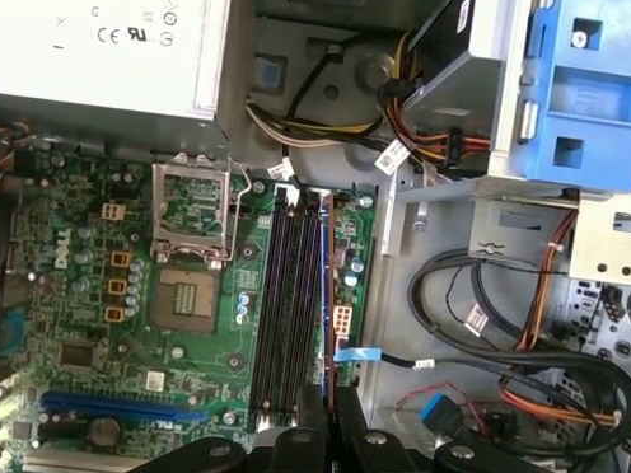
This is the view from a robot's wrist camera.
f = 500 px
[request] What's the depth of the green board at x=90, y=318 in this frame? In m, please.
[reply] Approximately 0.326 metres.
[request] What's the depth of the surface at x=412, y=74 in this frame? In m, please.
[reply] Approximately 0.292 metres.
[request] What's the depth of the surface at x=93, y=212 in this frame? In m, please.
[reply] Approximately 0.320 metres.
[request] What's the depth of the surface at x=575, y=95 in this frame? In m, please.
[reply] Approximately 0.191 metres.
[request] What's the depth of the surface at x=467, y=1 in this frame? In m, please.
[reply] Approximately 0.202 metres.
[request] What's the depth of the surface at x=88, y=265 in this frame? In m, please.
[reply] Approximately 0.324 metres.
